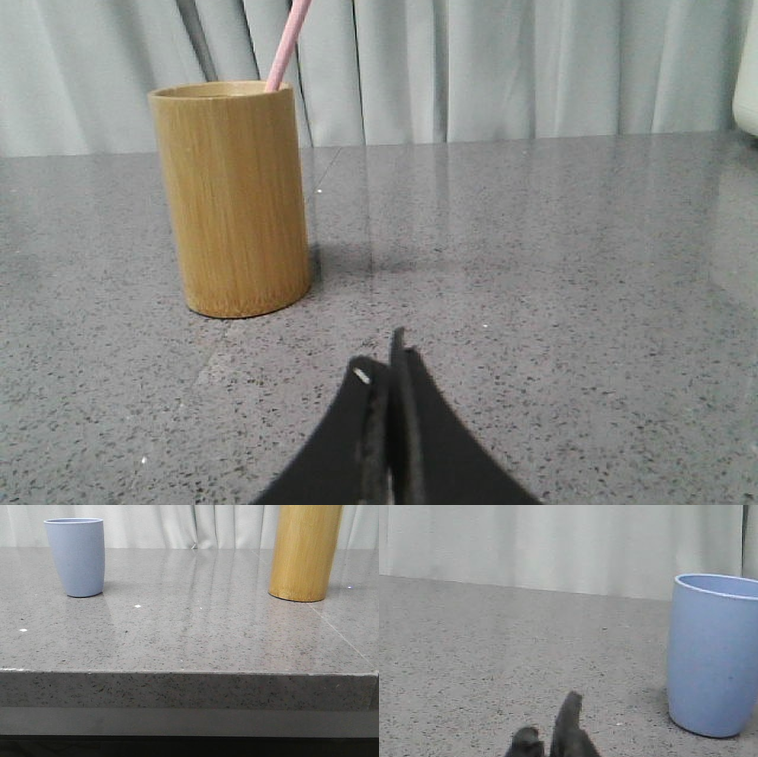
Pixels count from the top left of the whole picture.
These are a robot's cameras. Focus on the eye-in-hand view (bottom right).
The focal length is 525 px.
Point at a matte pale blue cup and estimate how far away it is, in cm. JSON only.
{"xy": [725, 654], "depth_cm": 34.3}
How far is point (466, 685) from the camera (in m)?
0.42
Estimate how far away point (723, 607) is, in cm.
33.3
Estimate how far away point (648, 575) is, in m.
0.78
